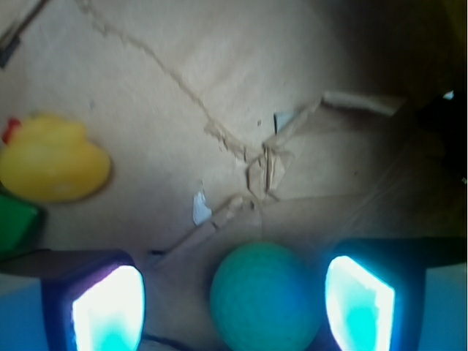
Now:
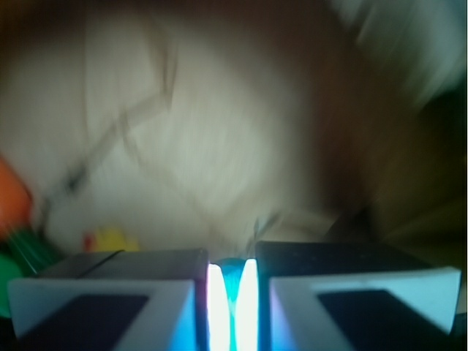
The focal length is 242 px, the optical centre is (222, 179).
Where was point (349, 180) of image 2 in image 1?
[412, 55]
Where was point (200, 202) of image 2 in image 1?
[190, 83]
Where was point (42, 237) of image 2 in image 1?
out of view
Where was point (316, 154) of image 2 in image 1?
[365, 15]
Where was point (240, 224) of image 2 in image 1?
[251, 118]
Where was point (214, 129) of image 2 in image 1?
out of view
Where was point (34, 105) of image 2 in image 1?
out of view
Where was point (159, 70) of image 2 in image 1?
out of view
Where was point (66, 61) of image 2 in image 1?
out of view
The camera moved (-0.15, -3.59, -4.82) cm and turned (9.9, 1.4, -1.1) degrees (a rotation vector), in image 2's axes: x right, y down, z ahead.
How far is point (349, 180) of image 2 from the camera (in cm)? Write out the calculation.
Same point in image 1: (412, 55)
Lens distortion: too large to triangulate
Depth: about 15.5 cm
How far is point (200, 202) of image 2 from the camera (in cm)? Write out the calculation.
Same point in image 1: (190, 83)
Lens distortion: small
Corrected for the turn = (190, 83) rotated by (-9.9, -1.4, 1.1) degrees = (187, 128)
Disparity in y = 128 - 202 = -74 px
Pixels from centre = 128 - 179 = -51 px
Depth = (focal length * move down - pixels from centre * move ahead) / disparity = (242 * (-3.59) - (-51) * (-4.82)) / (-74) = (-868.78 - 245.82) / (-74) = -1114.6 / (-74) = 15.1 cm
